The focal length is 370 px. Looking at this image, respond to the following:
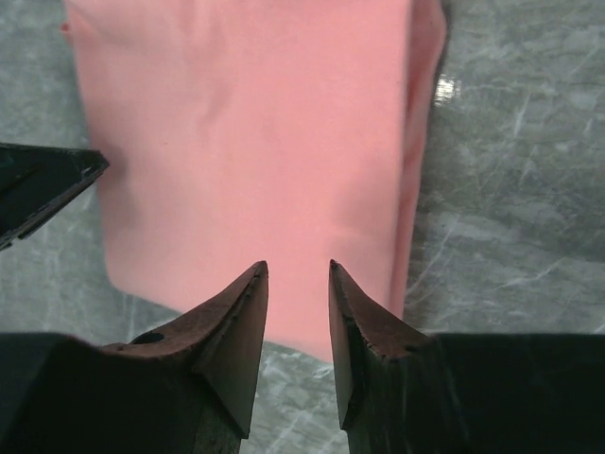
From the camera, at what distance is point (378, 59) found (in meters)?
0.157

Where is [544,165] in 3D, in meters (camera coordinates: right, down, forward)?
(0.101, -0.025, 0.158)

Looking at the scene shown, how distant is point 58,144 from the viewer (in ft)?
1.099

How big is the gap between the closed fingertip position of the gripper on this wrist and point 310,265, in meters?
0.059

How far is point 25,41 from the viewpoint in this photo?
1.031 feet

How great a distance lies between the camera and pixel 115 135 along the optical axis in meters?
0.251

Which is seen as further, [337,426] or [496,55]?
[337,426]

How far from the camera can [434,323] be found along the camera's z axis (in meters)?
0.204

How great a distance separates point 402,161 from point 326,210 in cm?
4.6

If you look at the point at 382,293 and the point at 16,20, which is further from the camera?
the point at 16,20

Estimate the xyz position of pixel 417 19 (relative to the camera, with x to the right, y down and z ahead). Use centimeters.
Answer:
(4.4, -8.4, 15.0)

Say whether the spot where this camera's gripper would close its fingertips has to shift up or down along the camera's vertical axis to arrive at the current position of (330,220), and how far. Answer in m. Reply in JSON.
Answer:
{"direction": "up", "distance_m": 0.021}

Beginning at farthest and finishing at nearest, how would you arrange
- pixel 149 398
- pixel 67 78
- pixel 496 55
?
1. pixel 67 78
2. pixel 496 55
3. pixel 149 398

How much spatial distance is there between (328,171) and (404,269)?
0.064 m

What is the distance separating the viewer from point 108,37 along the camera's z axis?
0.224 m

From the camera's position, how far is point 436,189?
183 mm

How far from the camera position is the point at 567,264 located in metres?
0.165

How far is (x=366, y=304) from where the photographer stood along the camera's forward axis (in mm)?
99

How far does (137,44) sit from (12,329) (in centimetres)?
51.6

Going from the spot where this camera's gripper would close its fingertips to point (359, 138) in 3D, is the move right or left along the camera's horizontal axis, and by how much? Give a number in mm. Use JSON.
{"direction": "right", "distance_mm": 29}

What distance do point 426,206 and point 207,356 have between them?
146mm

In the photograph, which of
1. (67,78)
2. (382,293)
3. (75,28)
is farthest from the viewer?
(67,78)

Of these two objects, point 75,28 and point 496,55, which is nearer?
point 496,55

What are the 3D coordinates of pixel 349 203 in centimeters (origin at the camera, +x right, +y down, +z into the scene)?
(2.0, -1.1, 18.5)

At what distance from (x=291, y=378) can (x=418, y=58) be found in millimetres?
225

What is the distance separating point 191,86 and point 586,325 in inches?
9.22

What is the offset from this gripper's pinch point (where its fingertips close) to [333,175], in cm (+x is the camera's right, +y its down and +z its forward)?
(1.7, -4.3, 3.6)
